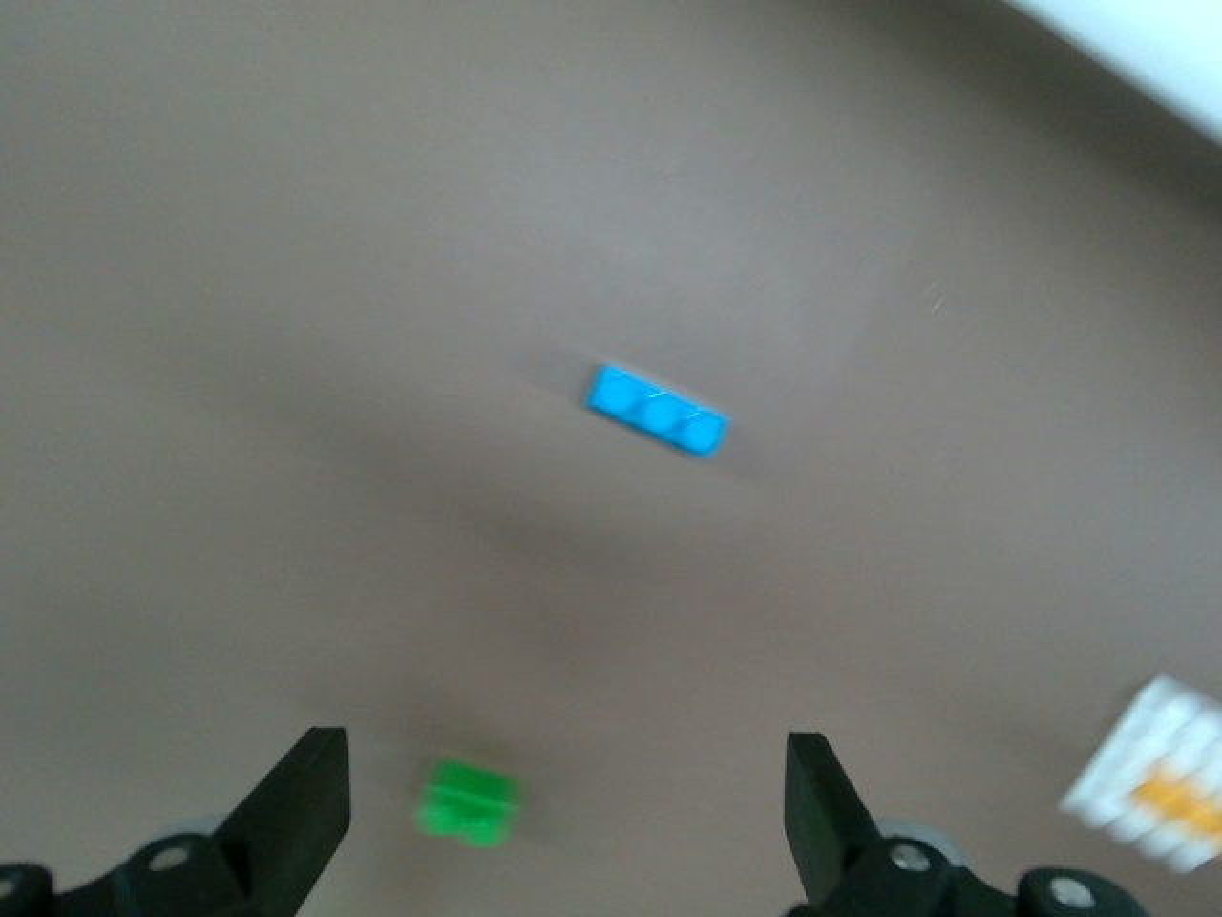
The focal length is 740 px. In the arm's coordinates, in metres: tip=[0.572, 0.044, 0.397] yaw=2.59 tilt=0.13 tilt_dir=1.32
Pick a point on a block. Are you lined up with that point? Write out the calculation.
Block: pixel (621, 396)
Spot straight below the gripper: (582, 437)
Gap right in the image ≈ 0.028 m
Gap up in the image ≈ 0.035 m
Image right, in the arm's axes = (cos(yaw), sin(yaw)) = (cos(2.59), sin(2.59)) = (-0.852, 0.524)
Image up, in the arm's axes = (-sin(yaw), cos(yaw)) = (-0.524, -0.852)
Move = gap right × image right + gap up × image up = 0.028 × (-0.852, 0.524) + 0.035 × (-0.524, -0.852) = (-0.042, -0.015) m
Target = tip + move = (0.572, 0.044) + (-0.042, -0.015) = (0.530, 0.029) m
Distance to move = √((-0.042)² + (-0.015)²) = 0.045 m
Lined up (within 0.02 m)? 0.045 ≥ 0.02, so no
